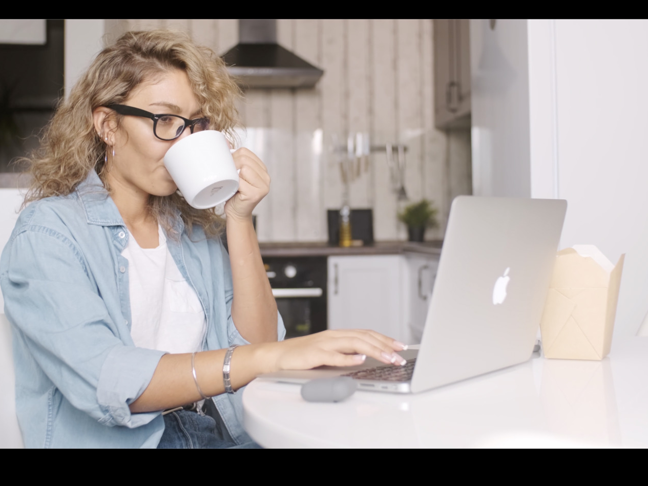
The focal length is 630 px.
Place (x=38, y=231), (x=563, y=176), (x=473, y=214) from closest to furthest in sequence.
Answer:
(x=473, y=214), (x=38, y=231), (x=563, y=176)

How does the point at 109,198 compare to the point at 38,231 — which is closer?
the point at 38,231

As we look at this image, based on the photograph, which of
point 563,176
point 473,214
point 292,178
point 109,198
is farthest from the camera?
point 292,178

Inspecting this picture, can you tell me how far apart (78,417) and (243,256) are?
15.0 inches

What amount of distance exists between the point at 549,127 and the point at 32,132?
290 centimetres

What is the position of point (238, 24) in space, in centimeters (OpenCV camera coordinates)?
(-49, -125, 357)

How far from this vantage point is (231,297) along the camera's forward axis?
3.97ft

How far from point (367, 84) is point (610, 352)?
289 centimetres

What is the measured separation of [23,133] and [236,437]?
127 inches

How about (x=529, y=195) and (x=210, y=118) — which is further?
(x=529, y=195)

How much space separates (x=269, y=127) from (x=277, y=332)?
2551 millimetres

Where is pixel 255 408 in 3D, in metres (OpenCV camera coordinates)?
(-0.08, 0.18, 0.69)

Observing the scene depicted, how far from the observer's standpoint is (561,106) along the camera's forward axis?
1.74 m

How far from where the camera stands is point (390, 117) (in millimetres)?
3687

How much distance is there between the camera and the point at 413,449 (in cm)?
59

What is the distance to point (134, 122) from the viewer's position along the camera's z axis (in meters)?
1.04

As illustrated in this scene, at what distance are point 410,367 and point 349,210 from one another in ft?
8.90

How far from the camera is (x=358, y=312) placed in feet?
10.1

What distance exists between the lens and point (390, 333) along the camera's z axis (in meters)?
3.13

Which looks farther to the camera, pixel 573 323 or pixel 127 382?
pixel 573 323

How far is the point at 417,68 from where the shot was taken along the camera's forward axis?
3701mm

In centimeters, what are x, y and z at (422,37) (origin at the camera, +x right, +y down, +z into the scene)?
(58, -121, 370)

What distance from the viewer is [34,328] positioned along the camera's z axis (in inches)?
31.7
